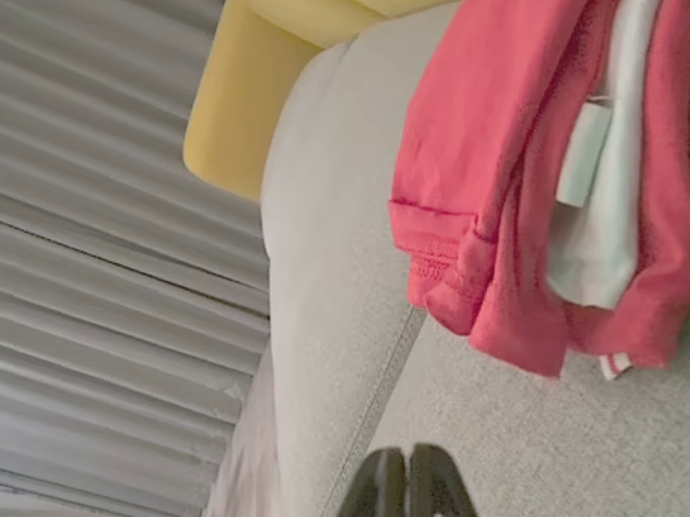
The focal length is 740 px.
the point at [176, 259] camera range: 3.7 metres
the point at [0, 87] depth (from camera): 3.5 metres
the point at [504, 108] depth (from camera): 0.2 metres
the point at [220, 66] range from camera: 2.8 metres
depth reading for the point at [92, 465]: 3.9 metres
depth at the point at [24, 232]: 3.6 metres
the point at [262, 86] depth (from camera): 2.8 metres
